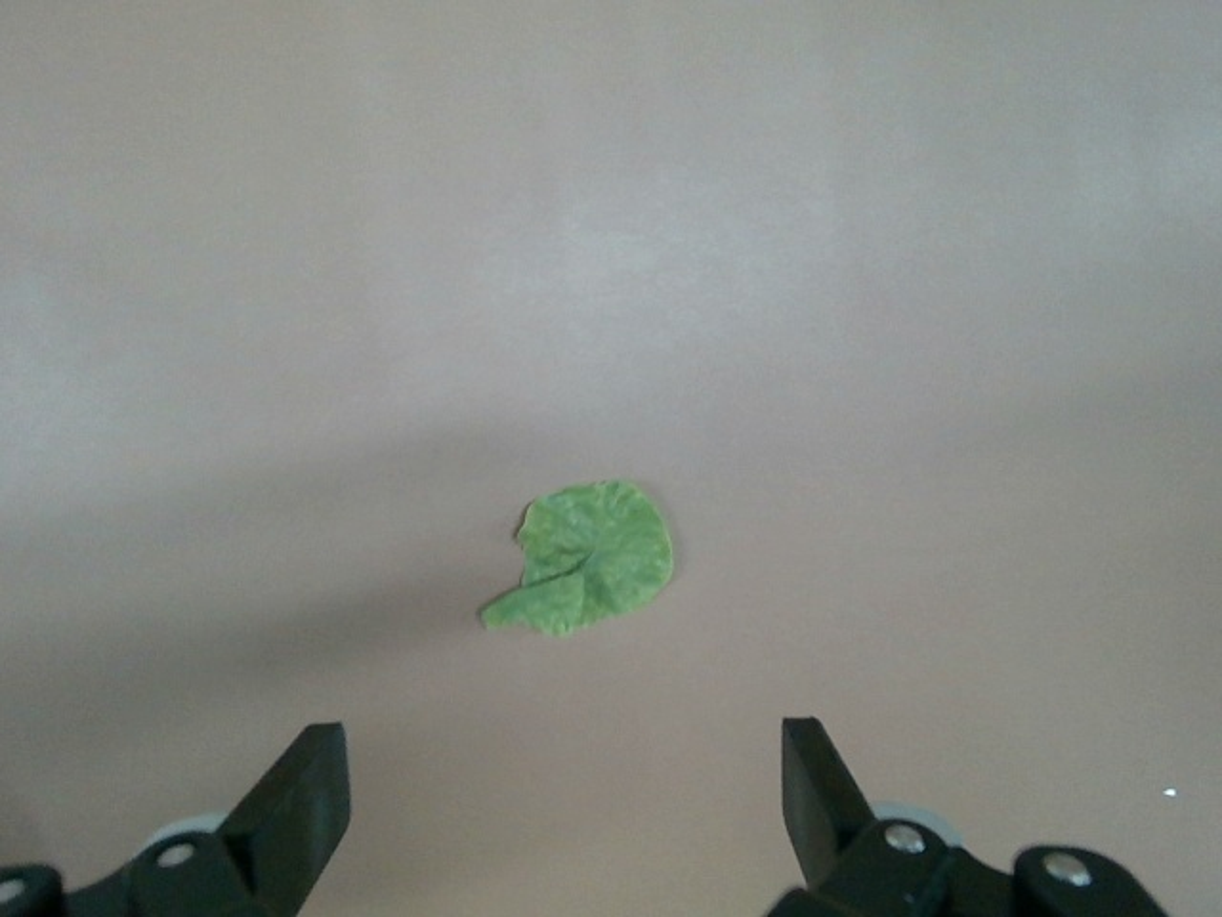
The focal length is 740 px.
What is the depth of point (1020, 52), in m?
0.523
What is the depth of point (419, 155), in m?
0.492
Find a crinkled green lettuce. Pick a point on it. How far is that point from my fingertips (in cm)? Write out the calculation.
Where the fingertips would meet: at (567, 730), depth ≈ 16.4 cm
Crinkled green lettuce: at (589, 560), depth ≈ 54.6 cm
Forward = object depth - fingertip depth = 54.6 - 16.4 = 38.2 cm
Right of the fingertips ≈ -0.9 cm
Down from the fingertips ≈ 1.3 cm
Straight-line distance = √(forward² + right² + down²) = √(38.2² + (-0.9)² + 1.3²) = 38.2 cm
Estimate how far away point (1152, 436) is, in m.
0.578
